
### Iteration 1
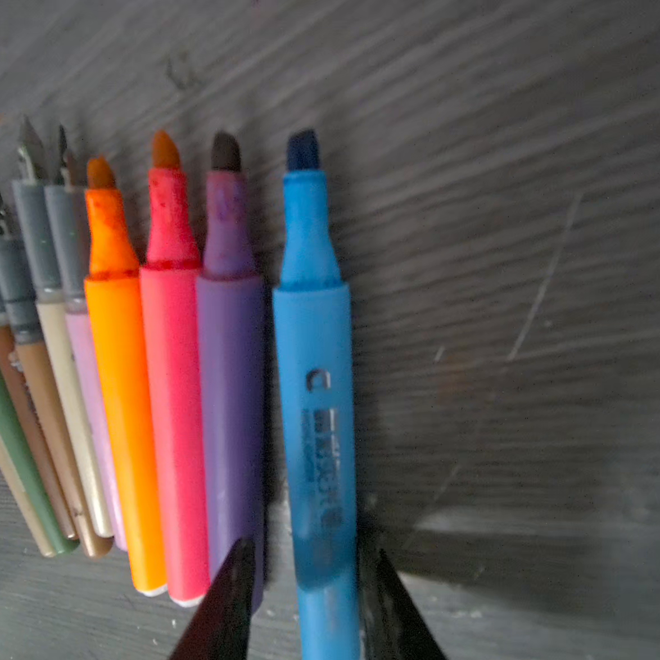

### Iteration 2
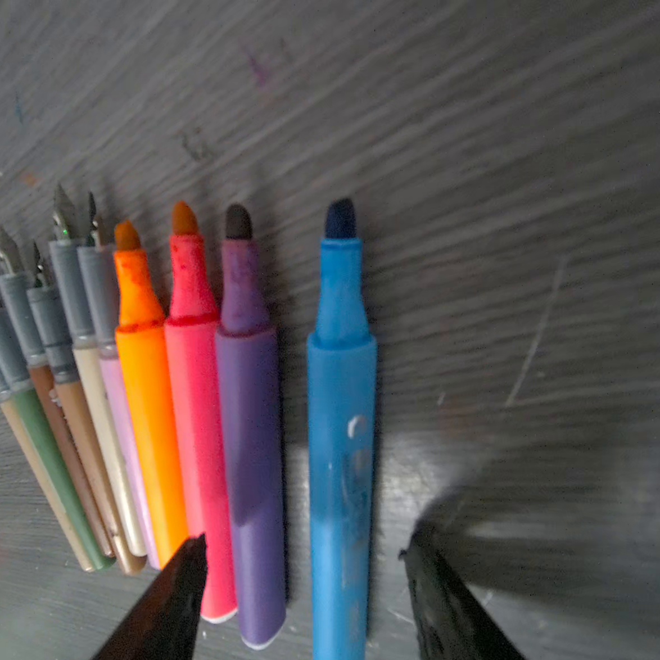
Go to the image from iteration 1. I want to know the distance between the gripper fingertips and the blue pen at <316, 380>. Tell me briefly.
About 4.6 centimetres from the blue pen at <316, 380>.

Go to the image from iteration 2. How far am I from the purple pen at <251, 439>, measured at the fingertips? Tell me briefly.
3.0 centimetres, roughly.

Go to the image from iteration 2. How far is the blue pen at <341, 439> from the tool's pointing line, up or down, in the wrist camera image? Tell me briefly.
Roughly 3.1 centimetres up.

